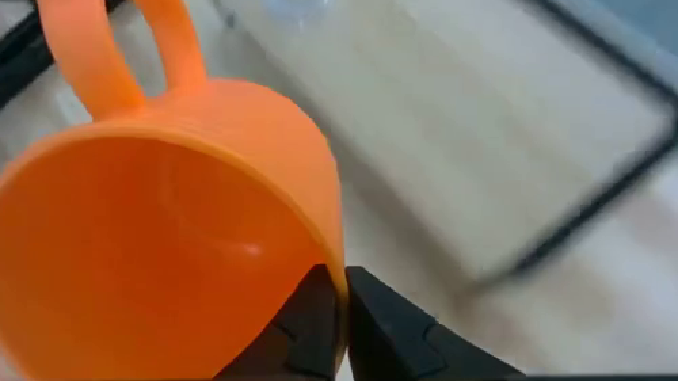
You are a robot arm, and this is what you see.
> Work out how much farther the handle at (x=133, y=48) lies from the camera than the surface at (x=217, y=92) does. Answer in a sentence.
Along the optical axis, the handle at (x=133, y=48) lies beyond the surface at (x=217, y=92) by 40.3 centimeters.
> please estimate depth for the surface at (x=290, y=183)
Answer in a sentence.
In camera coordinates, the surface at (x=290, y=183) has a depth of 9.8 centimeters.
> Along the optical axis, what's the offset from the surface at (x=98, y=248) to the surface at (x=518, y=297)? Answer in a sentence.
Measured from the camera, the surface at (x=518, y=297) sits behind the surface at (x=98, y=248) by 25.3 centimeters.
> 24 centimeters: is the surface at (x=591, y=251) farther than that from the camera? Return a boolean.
true
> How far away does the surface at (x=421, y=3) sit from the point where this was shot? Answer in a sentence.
Measured from the camera, the surface at (x=421, y=3) is 42.4 centimeters away.
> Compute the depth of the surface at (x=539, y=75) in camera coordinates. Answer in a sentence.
The z-distance from the camera to the surface at (x=539, y=75) is 38.5 centimeters.
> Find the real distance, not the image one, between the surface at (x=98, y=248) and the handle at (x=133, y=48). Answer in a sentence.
The real-world distance between the surface at (x=98, y=248) and the handle at (x=133, y=48) is approximately 48.2 centimeters.
